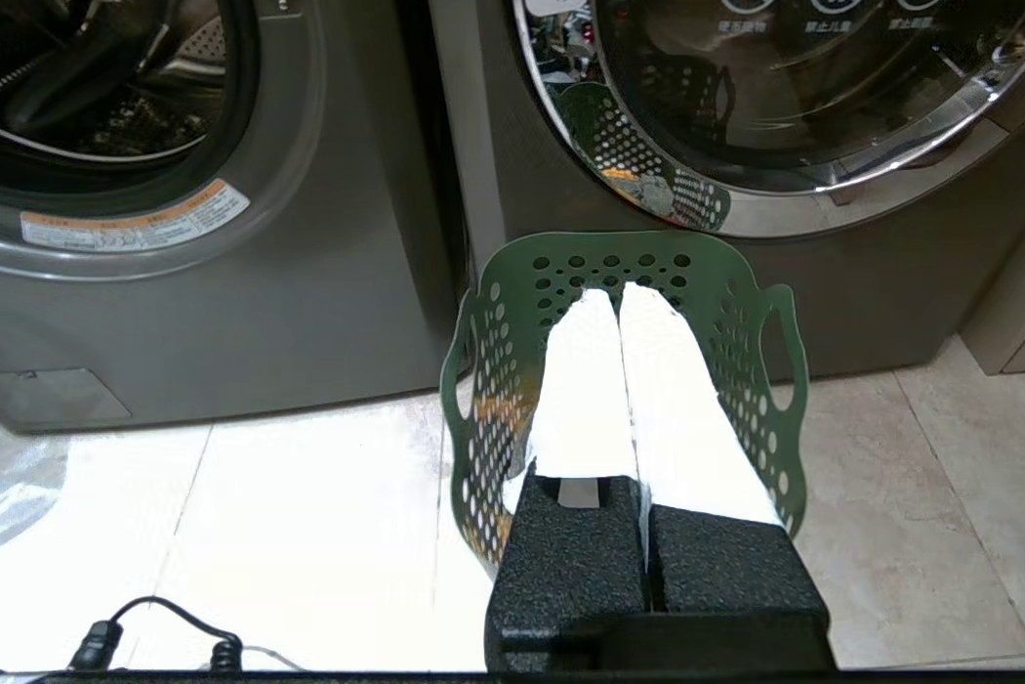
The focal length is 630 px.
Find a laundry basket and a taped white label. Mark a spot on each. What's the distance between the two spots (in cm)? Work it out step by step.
Laundry basket: pixel (551, 265), depth ~ 66.3 cm
Taped white label: pixel (139, 233), depth ~ 64.2 cm
Offset in the image plane ~ 42.5 cm
Depth offset = 66.3 - 64.2 = 2.1 cm
Total distance = sqrt(offset in the image plane**2 + depth offset**2) = sqrt(42.5**2 + 2.1**2) = 42.6 cm
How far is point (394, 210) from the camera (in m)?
0.65
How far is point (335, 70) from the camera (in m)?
0.53
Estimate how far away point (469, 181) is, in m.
0.62
